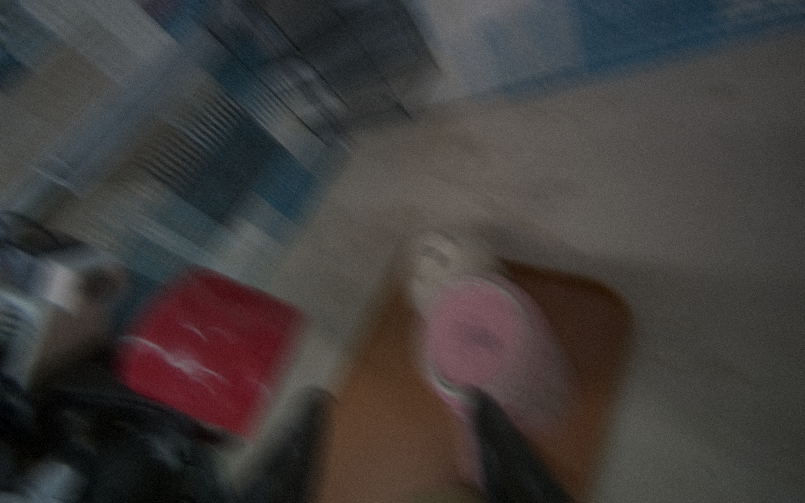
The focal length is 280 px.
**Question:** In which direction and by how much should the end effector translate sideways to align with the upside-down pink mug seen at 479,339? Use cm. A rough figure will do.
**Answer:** right by 5

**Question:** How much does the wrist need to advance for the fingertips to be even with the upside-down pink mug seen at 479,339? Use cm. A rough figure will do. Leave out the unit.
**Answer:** 8

